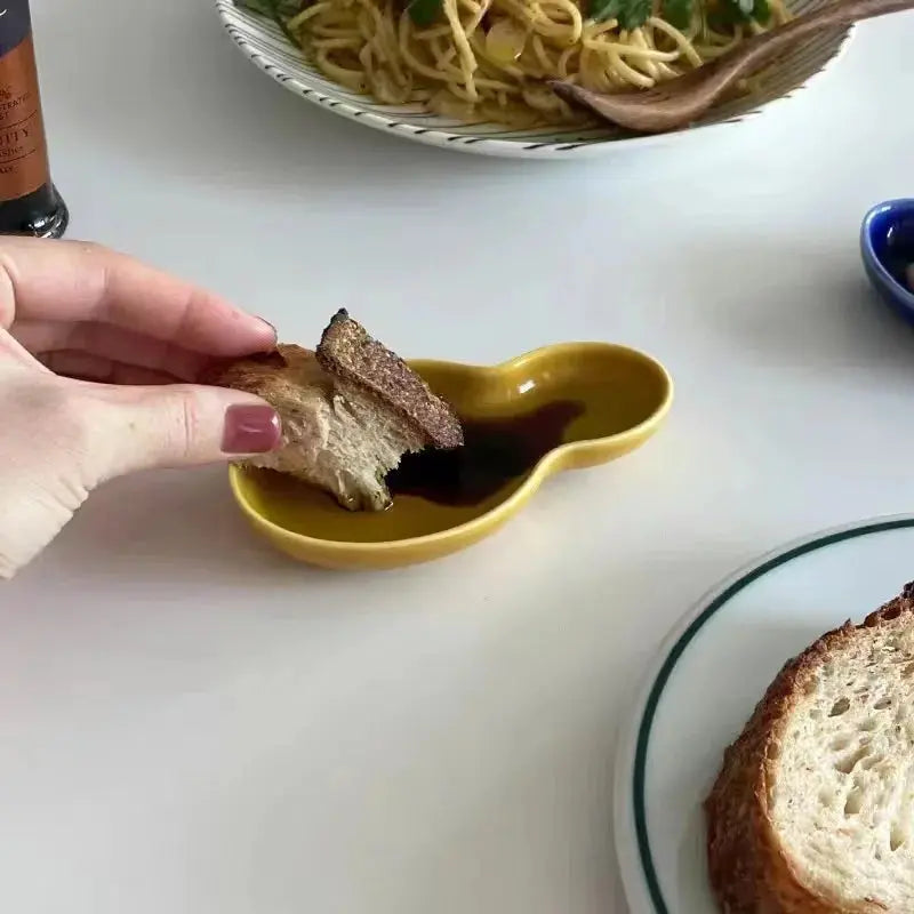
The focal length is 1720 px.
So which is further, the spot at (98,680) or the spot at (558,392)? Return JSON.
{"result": "spot at (558,392)"}
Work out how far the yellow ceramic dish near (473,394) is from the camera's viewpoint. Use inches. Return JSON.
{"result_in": 20.4}
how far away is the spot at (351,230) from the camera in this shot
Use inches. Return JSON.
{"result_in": 23.8}
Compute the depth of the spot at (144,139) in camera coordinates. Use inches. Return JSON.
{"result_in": 25.6}
